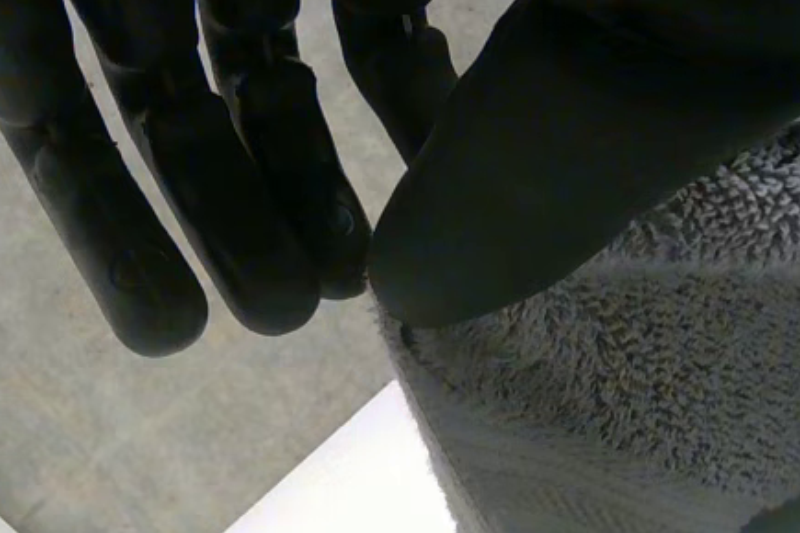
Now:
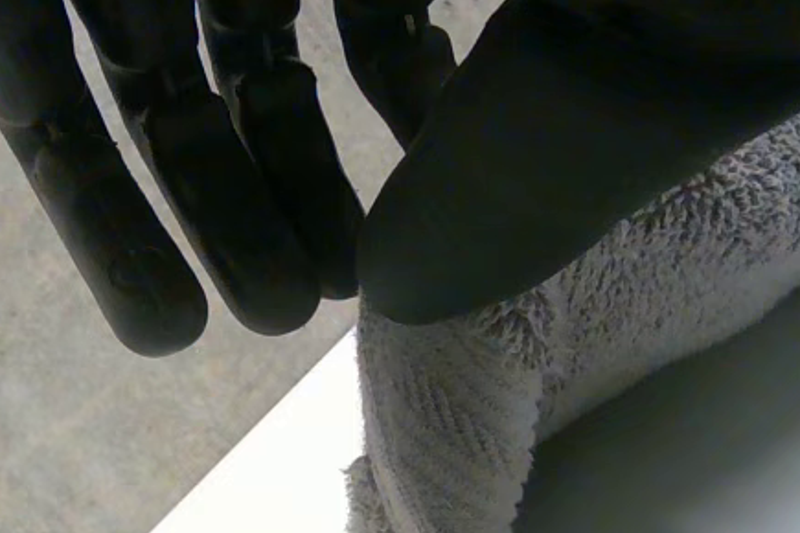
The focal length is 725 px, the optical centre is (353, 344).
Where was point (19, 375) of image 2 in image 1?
[114, 373]
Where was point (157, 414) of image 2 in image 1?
[239, 417]
